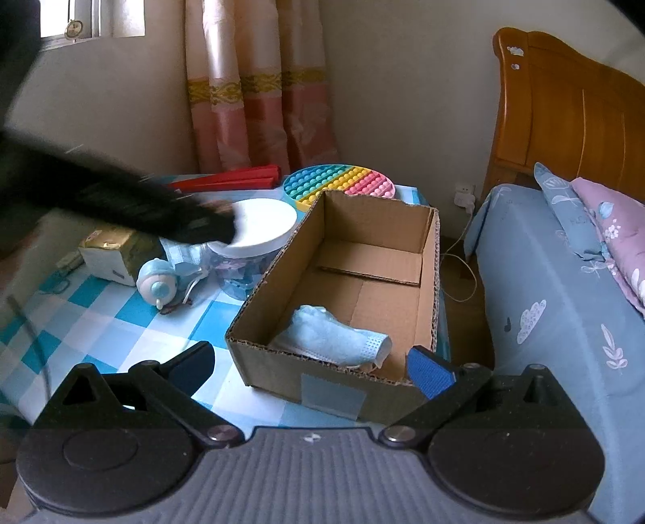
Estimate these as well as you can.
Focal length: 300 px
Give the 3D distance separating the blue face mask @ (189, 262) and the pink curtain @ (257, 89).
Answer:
approx. 510 millimeters
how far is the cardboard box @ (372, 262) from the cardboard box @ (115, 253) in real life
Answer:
approx. 295 millimeters
